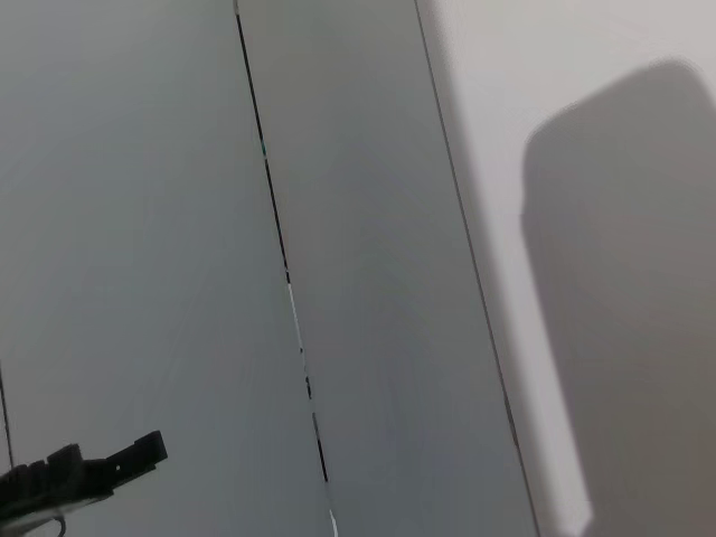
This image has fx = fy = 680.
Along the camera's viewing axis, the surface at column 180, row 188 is 99.7 centimetres out.
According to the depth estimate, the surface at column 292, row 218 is 102.6 centimetres from the camera.
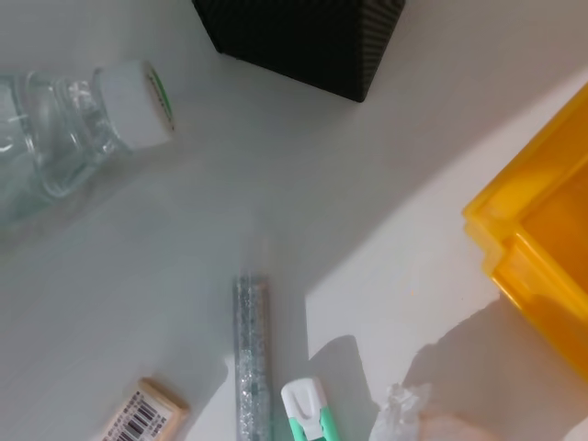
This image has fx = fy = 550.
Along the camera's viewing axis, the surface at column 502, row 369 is 20.9 centimetres out.
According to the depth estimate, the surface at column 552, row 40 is 23.5 centimetres from the camera.
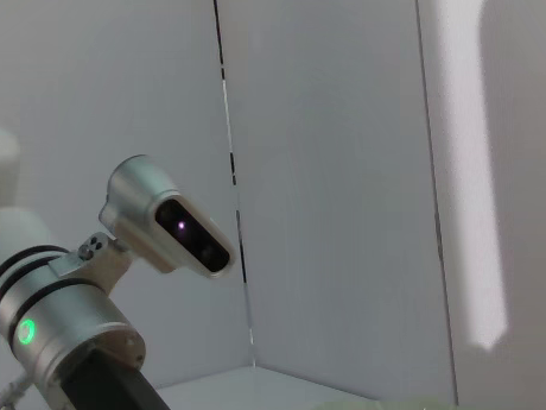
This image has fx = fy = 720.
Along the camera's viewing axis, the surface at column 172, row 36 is 101.2 centimetres out.
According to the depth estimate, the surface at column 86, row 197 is 95.5 centimetres from the camera.
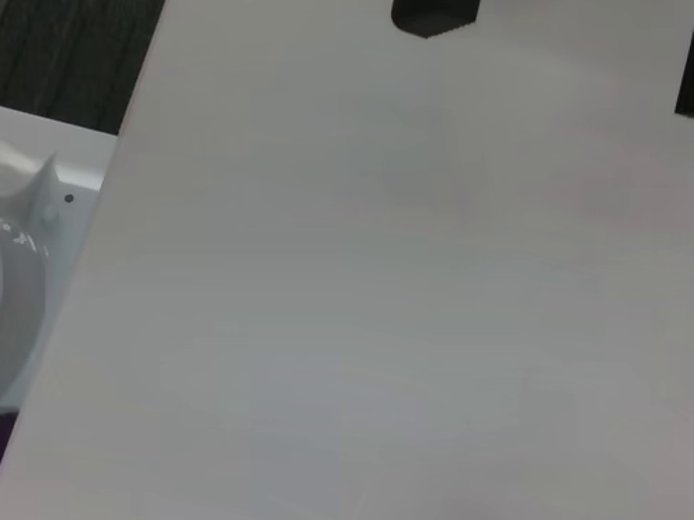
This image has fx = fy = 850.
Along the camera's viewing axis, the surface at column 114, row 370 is 21.7 centimetres out.
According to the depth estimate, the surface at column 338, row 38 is 24.3 centimetres from the camera.
